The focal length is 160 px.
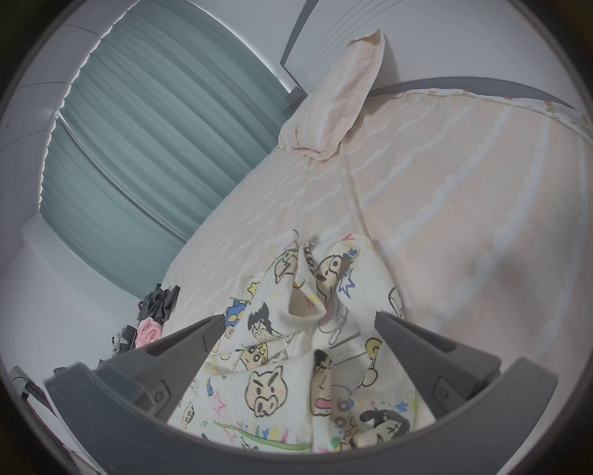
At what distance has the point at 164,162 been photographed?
111.0 centimetres

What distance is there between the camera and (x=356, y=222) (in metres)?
0.18

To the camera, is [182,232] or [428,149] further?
[182,232]

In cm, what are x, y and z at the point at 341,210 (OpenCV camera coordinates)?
(6.2, -3.8, 21.6)

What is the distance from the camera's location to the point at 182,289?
0.54 metres

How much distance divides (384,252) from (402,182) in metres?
0.10

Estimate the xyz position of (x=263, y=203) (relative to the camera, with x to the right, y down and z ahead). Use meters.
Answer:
(-0.091, -0.095, 0.436)

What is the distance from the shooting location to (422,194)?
146 millimetres

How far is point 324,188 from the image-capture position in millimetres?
277

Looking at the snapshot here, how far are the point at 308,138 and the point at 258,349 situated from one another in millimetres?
479

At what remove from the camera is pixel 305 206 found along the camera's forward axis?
27.7 cm

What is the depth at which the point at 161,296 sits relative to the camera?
567 millimetres

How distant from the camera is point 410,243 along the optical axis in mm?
130

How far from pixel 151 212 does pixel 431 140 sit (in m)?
2.02

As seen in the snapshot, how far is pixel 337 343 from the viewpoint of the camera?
0.12 m

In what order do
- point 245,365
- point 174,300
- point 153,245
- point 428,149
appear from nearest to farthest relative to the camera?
point 245,365, point 428,149, point 174,300, point 153,245

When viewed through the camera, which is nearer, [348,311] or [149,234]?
[348,311]

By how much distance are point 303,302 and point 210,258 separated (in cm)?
46.2

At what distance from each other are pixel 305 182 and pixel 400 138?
0.21 m

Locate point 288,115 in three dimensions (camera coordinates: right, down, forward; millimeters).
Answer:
(-73, -1123, 1260)

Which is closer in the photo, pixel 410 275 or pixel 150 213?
pixel 410 275

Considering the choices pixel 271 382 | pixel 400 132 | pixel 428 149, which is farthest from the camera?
pixel 400 132

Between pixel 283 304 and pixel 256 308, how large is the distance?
0.145 ft
